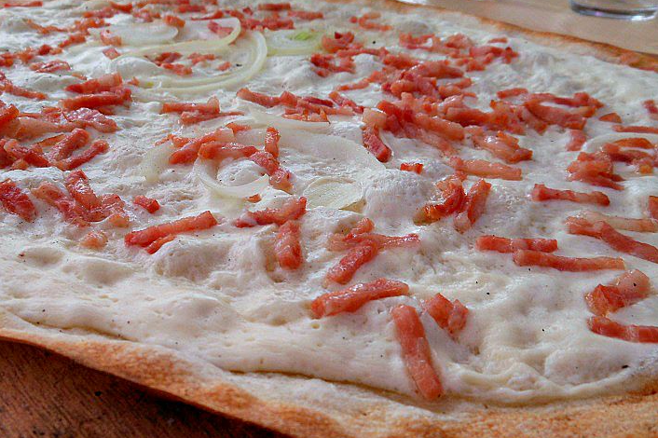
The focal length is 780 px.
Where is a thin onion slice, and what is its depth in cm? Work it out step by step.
Pixel: (193, 42)
Opposite edges: (114, 60), (239, 31)
Size in the image = √((239 - 114)² + (60 - 31)²) = 128 px
True size ≈ 6.1 cm
Depth = focal length · true size / size in the image = 780 · 6.1 / 128 = 37.2 cm
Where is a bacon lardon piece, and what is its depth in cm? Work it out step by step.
Pixel: (565, 262)
Opposite edges: (513, 257), (624, 266)
Size in the image = √((624 - 513)² + (266 - 257)²) = 111 px
True size ≈ 3.2 cm
Depth = focal length · true size / size in the image = 780 · 3.2 / 111 = 22.5 cm
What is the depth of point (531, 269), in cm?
22.5
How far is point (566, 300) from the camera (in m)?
0.22
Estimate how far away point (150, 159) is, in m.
0.27
